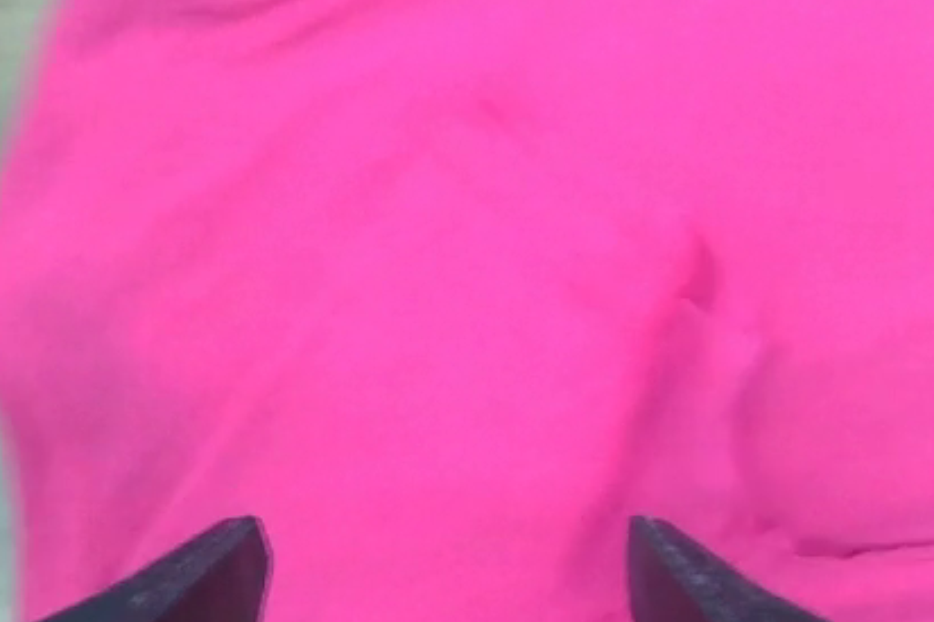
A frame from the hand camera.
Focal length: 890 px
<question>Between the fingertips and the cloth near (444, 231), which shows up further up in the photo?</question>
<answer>the cloth near (444, 231)</answer>
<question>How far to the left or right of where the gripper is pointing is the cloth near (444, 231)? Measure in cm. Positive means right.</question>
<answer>-0.5</answer>
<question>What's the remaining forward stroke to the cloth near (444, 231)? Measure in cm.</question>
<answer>15.0</answer>
